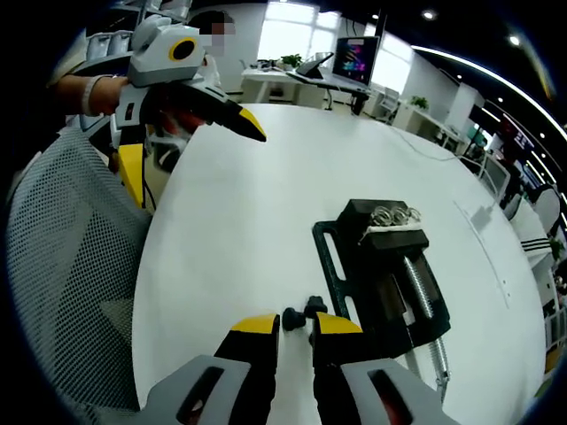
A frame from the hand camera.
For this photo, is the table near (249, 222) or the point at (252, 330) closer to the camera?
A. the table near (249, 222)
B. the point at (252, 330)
B
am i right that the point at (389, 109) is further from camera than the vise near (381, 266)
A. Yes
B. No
A
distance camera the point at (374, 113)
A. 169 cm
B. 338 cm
B
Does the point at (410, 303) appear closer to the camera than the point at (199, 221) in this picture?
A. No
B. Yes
B
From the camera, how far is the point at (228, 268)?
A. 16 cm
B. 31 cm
A
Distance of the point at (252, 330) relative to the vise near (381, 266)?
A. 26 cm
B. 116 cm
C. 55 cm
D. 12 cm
D
